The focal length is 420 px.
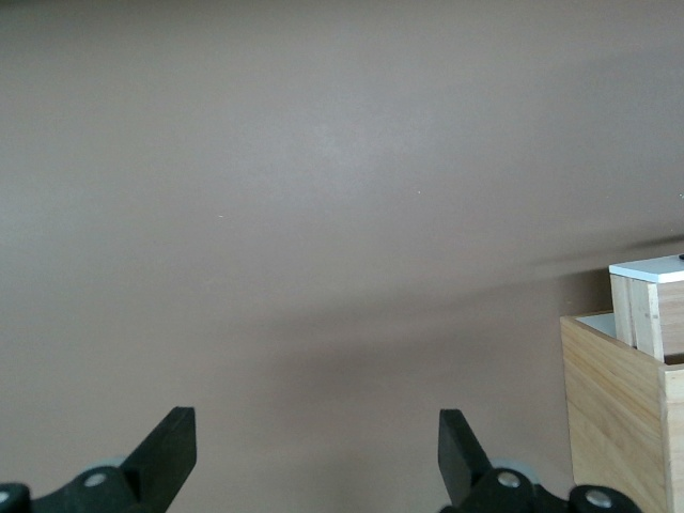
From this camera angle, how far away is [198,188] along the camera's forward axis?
0.574m

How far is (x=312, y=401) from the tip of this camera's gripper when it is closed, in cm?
47.8

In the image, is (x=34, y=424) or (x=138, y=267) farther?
(x=34, y=424)

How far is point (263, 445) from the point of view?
24.82 inches

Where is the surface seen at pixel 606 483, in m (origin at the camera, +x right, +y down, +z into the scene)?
(0.331, 0.282, 0.520)

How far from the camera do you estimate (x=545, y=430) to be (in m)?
0.615

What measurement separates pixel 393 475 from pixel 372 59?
0.602 meters

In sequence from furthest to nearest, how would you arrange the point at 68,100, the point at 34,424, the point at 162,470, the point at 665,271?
1. the point at 34,424
2. the point at 68,100
3. the point at 665,271
4. the point at 162,470

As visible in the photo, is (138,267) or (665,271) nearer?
(665,271)

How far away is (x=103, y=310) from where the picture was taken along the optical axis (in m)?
0.605

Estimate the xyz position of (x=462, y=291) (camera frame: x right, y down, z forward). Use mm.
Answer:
(165, 43, 587)

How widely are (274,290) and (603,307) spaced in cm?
47.0

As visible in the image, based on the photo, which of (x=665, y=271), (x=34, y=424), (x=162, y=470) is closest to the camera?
(x=162, y=470)

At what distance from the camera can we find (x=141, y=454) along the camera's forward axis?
0.386ft

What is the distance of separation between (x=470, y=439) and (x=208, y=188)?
52.5 cm

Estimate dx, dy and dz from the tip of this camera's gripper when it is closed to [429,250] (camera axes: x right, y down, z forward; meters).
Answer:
(0.127, -0.077, 0.415)

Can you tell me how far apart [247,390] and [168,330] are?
14.6 centimetres

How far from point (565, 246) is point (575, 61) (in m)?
0.243

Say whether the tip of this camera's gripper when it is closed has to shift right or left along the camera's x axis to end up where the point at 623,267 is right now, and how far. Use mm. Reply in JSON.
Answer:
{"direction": "right", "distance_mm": 318}

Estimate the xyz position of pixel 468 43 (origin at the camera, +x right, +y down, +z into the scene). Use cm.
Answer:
(16.0, -28.3, 53.5)

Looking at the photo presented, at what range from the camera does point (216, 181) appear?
22.49 inches

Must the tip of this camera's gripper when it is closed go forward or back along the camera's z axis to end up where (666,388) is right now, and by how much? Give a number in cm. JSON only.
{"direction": "forward", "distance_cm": 22.4}

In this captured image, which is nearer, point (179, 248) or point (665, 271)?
point (665, 271)

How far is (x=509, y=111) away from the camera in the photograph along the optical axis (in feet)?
1.795

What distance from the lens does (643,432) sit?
1.412 feet

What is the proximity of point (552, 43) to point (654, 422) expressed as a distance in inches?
18.21

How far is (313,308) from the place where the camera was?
596 millimetres
